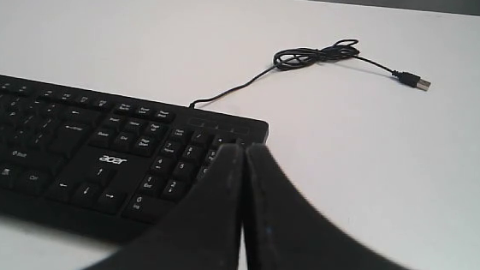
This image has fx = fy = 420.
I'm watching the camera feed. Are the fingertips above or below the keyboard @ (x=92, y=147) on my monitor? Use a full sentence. The fingertips appear below the keyboard @ (x=92, y=147) in the picture.
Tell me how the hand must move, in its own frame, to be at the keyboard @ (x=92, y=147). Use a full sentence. It's 122 mm left, 107 mm down and 217 mm forward in the gripper's frame.
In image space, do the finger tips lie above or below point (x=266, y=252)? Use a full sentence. In the picture, the finger tips are above point (x=266, y=252).
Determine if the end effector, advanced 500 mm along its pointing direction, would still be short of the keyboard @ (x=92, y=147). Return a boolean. False
